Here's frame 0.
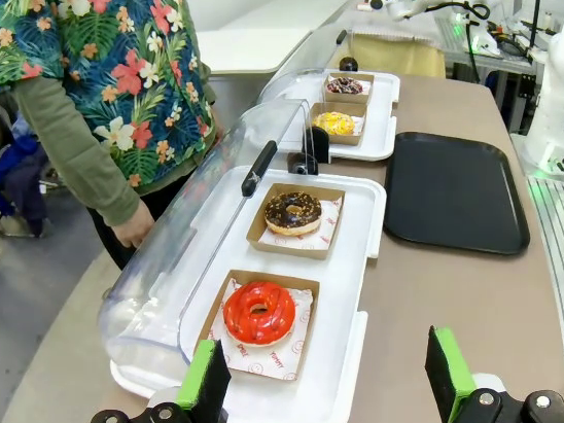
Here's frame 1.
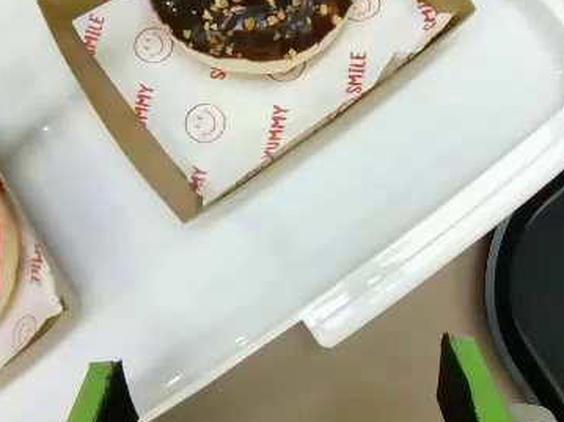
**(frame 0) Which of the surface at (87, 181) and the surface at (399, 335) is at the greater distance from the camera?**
surface at (87, 181)

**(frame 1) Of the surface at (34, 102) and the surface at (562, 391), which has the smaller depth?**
surface at (562, 391)

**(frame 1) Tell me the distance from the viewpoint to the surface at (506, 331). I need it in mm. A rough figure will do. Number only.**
224

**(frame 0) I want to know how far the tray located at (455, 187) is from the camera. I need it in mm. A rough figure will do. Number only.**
659

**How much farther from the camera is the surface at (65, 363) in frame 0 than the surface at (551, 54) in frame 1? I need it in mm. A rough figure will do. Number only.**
1132

